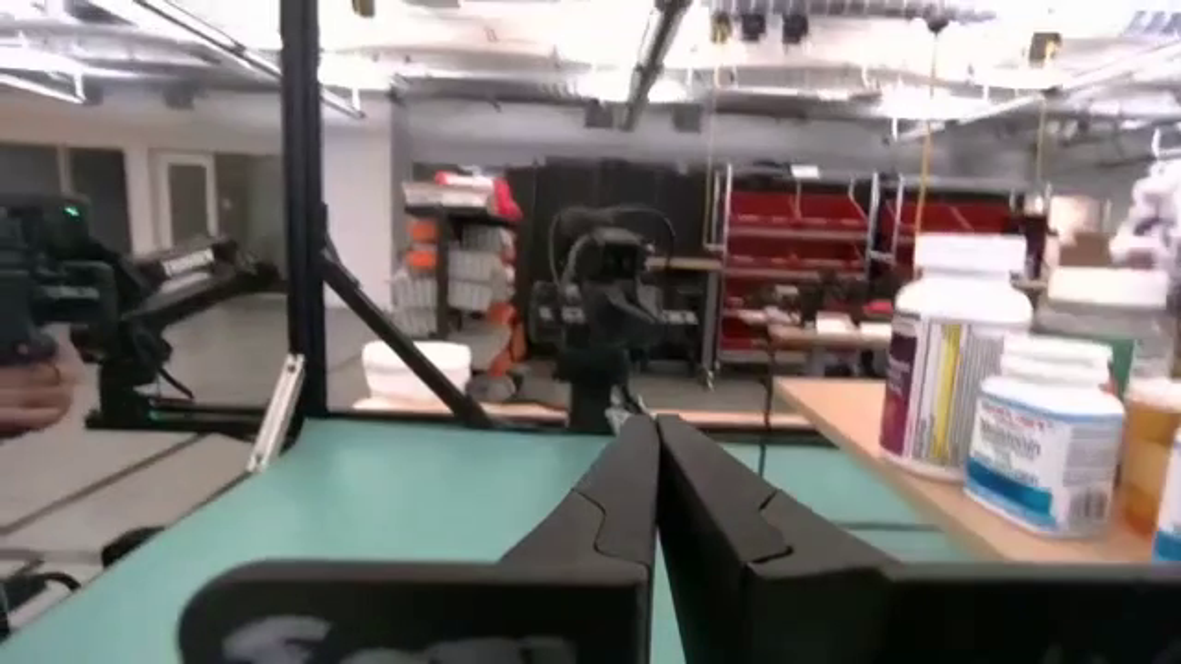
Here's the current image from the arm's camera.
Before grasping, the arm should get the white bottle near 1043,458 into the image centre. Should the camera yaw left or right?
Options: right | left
right
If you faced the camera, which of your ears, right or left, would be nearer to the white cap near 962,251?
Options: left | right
left
